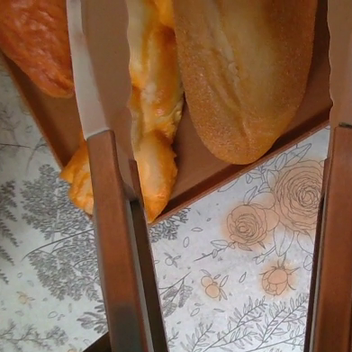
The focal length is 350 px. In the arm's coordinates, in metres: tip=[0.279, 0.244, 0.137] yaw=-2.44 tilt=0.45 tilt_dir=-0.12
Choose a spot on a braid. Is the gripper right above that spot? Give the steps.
Braid: at (150, 100)
Spot straight below the gripper: (297, 241)
Offset right in the picture ≈ -0.079 m
Offset up in the picture ≈ 0.084 m
Picture right, in the arm's axes = (cos(yaw), sin(yaw)) = (cos(-2.44), sin(-2.44)) = (-0.764, -0.645)
Picture up, in the arm's axes = (-sin(yaw), cos(yaw)) = (0.645, -0.764)
Move = offset right × picture right + offset up × picture up = -0.079 × (-0.764, -0.645) + 0.084 × (0.645, -0.764) = (0.115, -0.013) m
Goal = tip + move = (0.279, 0.244) + (0.115, -0.013) = (0.394, 0.231) m
Distance to move = √(0.115² + (-0.013)²) = 0.116 m
Lined up (within 0.02 m)? 0.116 ≥ 0.02, so no
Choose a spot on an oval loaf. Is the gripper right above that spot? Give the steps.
Oval loaf: at (245, 73)
Spot straight below the gripper: (297, 241)
Offset right in the picture ≈ -0.017 m
Offset up in the picture ≈ 0.087 m
Picture right, in the arm's axes = (cos(yaw), sin(yaw)) = (cos(-2.44), sin(-2.44)) = (-0.764, -0.645)
Picture up, in the arm's axes = (-sin(yaw), cos(yaw)) = (0.645, -0.764)
Move = offset right × picture right + offset up × picture up = -0.017 × (-0.764, -0.645) + 0.087 × (0.645, -0.764) = (0.069, -0.056) m
Goal = tip + move = (0.279, 0.244) + (0.069, -0.056) = (0.348, 0.188) m
Distance to move = √(0.069² + (-0.056)²) = 0.089 m
Lined up (within 0.02 m)? 0.089 ≥ 0.02, so no
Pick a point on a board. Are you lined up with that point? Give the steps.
Board: at (210, 172)
Spot straight below the gripper: (297, 241)
Offset right in the picture ≈ -0.055 m
Offset up in the picture ≈ 0.042 m
Picture right, in the arm's axes = (cos(yaw), sin(yaw)) = (cos(-2.44), sin(-2.44)) = (-0.764, -0.645)
Picture up, in the arm's axes = (-sin(yaw), cos(yaw)) = (0.645, -0.764)
Move = offset right × picture right + offset up × picture up = -0.055 × (-0.764, -0.645) + 0.042 × (0.645, -0.764) = (0.069, 0.003) m
Goal = tip + move = (0.279, 0.244) + (0.069, 0.003) = (0.348, 0.247) m
Distance to move = √(0.069² + 0.003²) = 0.069 m
Lined up (within 0.02 m)? 0.069 ≥ 0.02, so no
